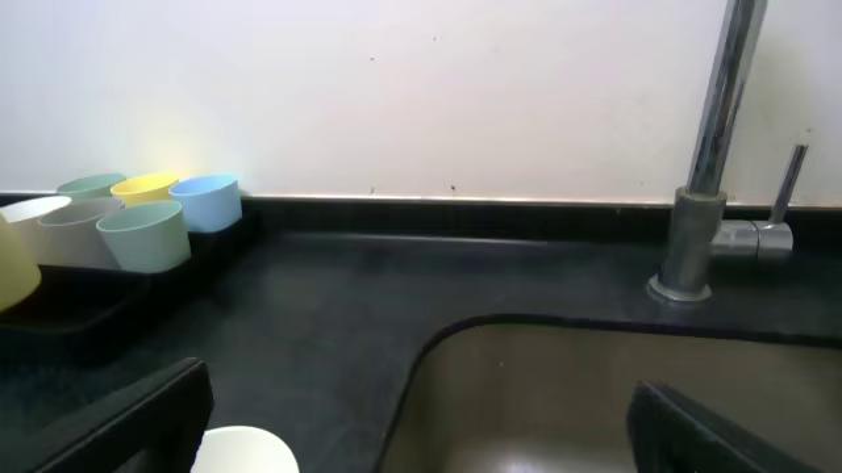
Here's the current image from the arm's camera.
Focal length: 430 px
Would it be a mistake to describe the faucet located at (703, 237) as being to the left of the white cup located at (241, 448) in this photo?

yes

If the faucet located at (703, 237) were shoved to the right across the picture, would it head toward the middle or the edge?

the edge

For a person standing where the camera is and facing the same way, which hand, right or left, is nearer to the mint cup located at (145, 230)?

left

With the gripper at the image centre, which of its sides is more likely to bump the white cup located at (241, 448), right or left?

left

Using a camera frame where z increases straight out from the lens, is the z value of the mint cup located at (145, 230) smaller than that of the white cup located at (241, 448)?

no

